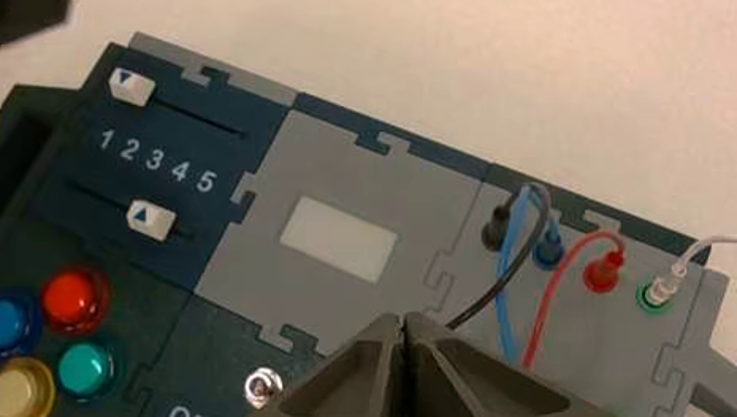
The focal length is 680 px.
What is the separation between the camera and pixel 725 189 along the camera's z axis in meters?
0.38

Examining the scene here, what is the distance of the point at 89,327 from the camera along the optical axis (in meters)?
0.30

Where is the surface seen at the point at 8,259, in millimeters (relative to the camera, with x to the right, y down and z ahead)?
(-171, 24, 317)

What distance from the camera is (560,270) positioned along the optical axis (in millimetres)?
282

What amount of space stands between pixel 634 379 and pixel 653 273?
0.04m

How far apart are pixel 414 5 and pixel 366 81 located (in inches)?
2.45

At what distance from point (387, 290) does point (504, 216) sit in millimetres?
59

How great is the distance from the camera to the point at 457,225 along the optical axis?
0.30 metres

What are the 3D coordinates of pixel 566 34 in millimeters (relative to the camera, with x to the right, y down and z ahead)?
(122, -107, 419)

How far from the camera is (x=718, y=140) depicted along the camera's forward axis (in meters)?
0.39

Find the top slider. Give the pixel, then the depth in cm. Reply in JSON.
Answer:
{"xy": [129, 84], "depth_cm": 32.9}

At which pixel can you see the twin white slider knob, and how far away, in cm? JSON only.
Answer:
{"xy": [151, 218], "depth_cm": 30.0}

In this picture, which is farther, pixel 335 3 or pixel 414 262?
pixel 335 3

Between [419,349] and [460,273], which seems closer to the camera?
[419,349]

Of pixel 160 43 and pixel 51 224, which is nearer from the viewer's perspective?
pixel 51 224

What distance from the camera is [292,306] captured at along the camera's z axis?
0.964ft

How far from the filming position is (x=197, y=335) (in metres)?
0.29

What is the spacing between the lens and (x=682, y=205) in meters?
0.38
